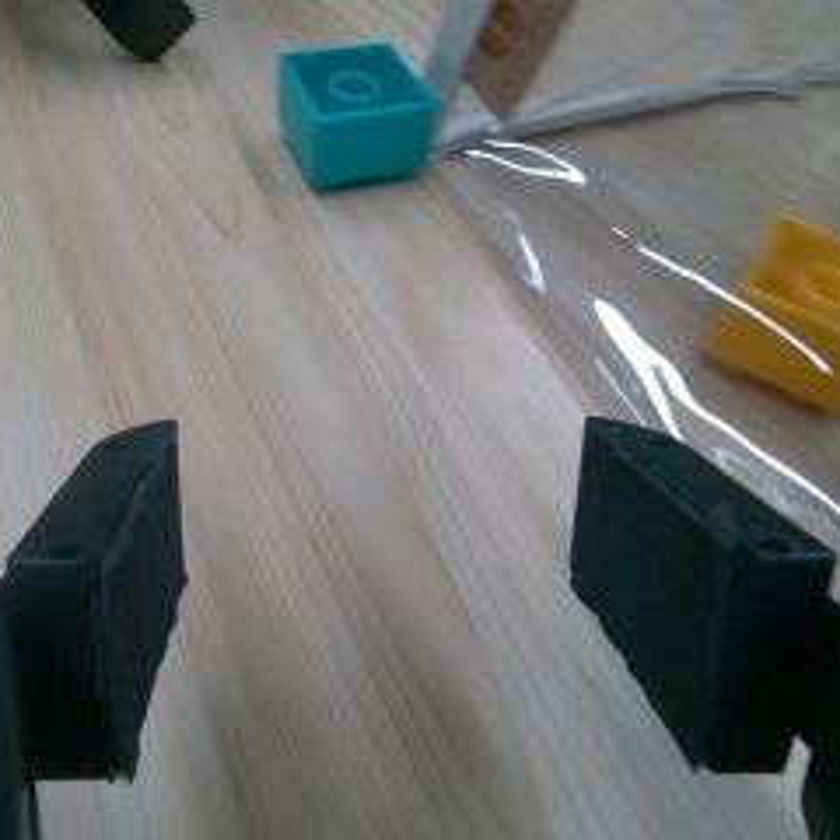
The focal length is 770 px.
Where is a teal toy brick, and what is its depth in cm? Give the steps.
Pixel: (358, 110)
Edges: (281, 123), (434, 107)
Apparent size = √((434 − 281)² + (123 − 107)²) = 154 px
Physical size ≈ 4.0 cm
Distance = focal length × physical size ÷ apparent size = 770 × 4.0 ÷ 154 = 20.0 cm
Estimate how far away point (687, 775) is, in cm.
11.8
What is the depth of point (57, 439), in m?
0.15
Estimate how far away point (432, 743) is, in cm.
11.9
